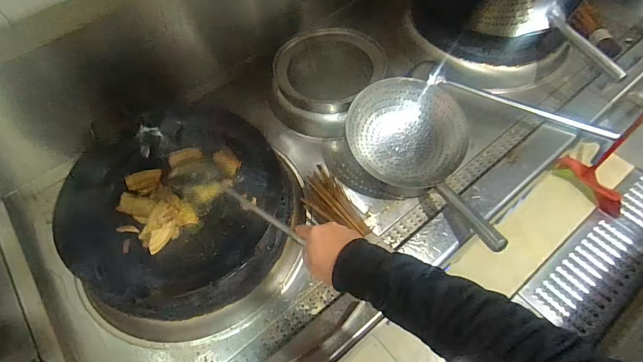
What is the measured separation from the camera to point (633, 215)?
160.6cm

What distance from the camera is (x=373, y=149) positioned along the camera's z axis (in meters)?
0.954

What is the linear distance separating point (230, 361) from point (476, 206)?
0.600 m

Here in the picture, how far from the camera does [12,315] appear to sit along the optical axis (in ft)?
2.461

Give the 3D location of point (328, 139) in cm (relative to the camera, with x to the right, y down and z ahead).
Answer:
(1.9, -11.3, 102.4)

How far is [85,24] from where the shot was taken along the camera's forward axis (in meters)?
0.889

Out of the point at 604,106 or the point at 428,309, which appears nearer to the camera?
the point at 428,309

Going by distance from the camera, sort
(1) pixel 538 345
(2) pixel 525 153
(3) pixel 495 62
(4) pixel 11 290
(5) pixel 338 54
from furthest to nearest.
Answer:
(5) pixel 338 54, (3) pixel 495 62, (2) pixel 525 153, (4) pixel 11 290, (1) pixel 538 345

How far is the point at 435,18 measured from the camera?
1226 mm

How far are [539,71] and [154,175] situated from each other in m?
1.065

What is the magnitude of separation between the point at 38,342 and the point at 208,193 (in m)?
0.424

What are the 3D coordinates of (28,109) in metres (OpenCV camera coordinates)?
(-0.709, -0.174, 0.916)

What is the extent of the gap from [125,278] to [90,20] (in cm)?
61.2

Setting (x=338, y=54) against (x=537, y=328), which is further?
(x=338, y=54)

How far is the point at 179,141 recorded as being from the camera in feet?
2.984

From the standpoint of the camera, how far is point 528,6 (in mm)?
983

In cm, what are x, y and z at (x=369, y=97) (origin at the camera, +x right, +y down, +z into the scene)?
(12.0, -21.1, 95.1)

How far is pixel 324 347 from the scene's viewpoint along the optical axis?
2.278 ft

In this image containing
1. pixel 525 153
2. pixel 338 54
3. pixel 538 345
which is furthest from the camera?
pixel 338 54

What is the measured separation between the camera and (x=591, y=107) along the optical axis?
1.006 metres

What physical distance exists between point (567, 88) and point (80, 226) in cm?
123.7

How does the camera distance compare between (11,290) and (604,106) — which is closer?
(11,290)

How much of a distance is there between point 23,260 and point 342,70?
933mm
